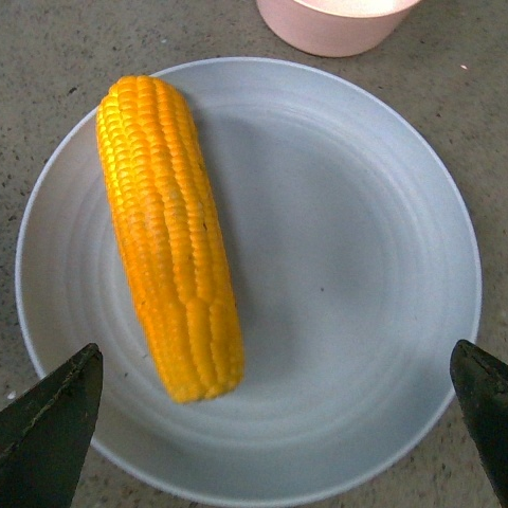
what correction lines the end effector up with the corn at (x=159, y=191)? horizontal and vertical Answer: Left: 4.4 centimetres and up: 0.2 centimetres
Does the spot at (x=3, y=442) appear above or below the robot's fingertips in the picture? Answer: Below
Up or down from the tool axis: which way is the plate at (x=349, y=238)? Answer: Down
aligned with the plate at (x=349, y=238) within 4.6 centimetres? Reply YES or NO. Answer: NO
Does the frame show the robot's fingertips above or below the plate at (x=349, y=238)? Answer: Below
